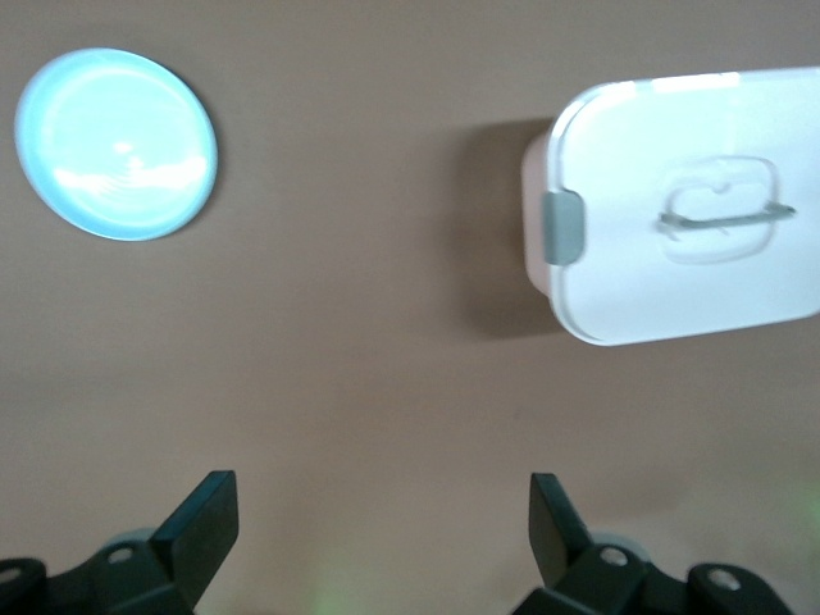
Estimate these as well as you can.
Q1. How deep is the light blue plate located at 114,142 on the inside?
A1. about 0.5 in

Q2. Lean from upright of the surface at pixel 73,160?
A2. about 87°

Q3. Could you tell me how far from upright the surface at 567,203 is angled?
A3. about 85°

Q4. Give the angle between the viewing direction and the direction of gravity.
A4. about 15°

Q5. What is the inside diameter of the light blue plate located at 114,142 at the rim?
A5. about 6.9 in

